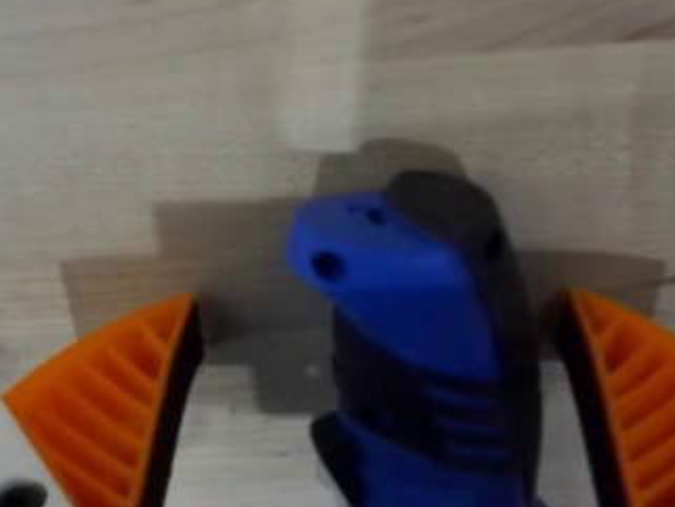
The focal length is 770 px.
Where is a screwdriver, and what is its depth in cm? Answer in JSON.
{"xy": [430, 444], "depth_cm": 15.9}
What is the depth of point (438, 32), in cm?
16.1
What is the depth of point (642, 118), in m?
0.17
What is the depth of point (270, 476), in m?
0.23
